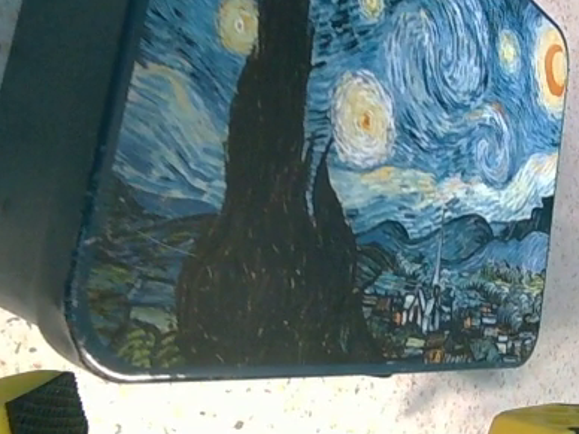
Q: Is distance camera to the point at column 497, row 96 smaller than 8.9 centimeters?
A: No.
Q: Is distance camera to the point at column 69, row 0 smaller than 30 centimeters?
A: Yes.
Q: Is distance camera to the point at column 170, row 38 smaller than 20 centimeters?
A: Yes.
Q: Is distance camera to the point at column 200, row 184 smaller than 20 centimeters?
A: Yes.
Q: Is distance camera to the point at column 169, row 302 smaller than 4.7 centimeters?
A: No.
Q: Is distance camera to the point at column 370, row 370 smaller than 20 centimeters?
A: Yes.
